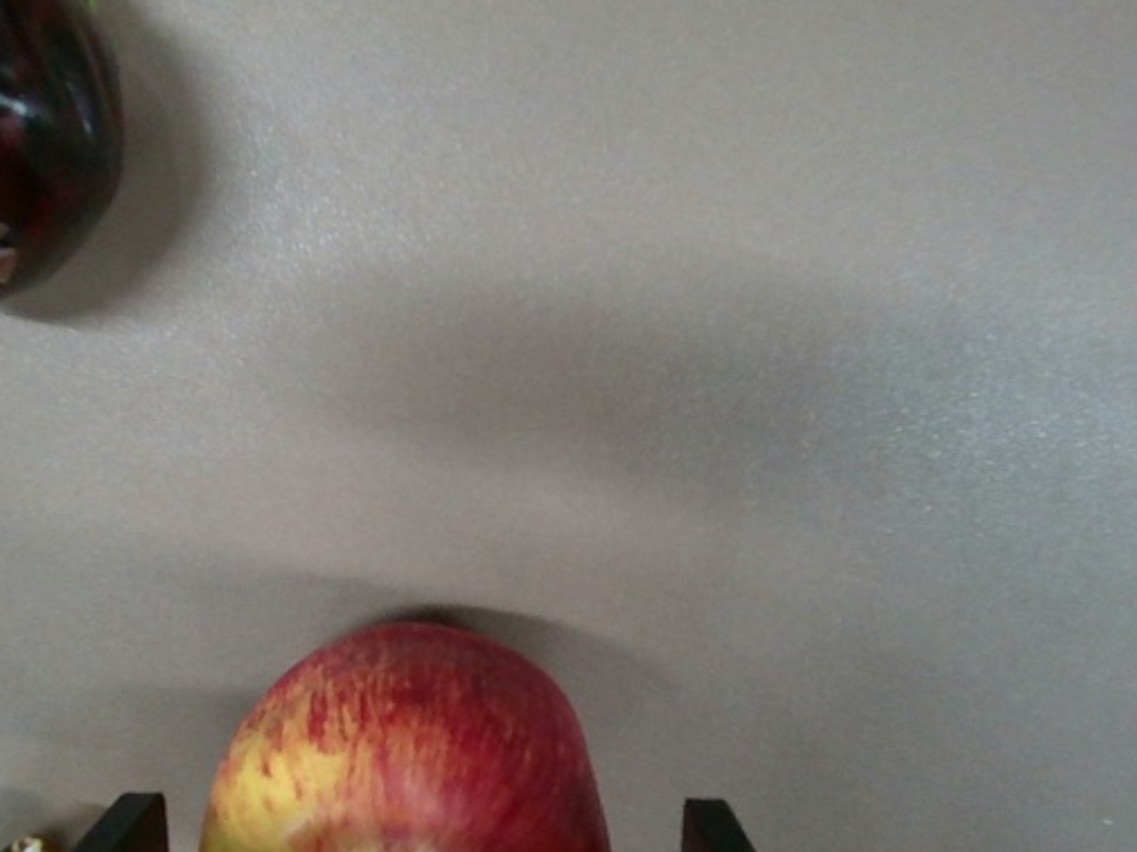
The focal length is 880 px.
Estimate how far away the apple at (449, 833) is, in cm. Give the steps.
Actual span ~ 6.3 cm
Edge pixels: (201, 833), (605, 833)
Apparent span = 605 - 201 = 404 px
Distance from the camera = focal length * actual span / apparent span = 880 * 6.3 / 404 = 13.7 cm
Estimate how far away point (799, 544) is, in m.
0.180
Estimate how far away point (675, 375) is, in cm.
17.2
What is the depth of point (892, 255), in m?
0.167
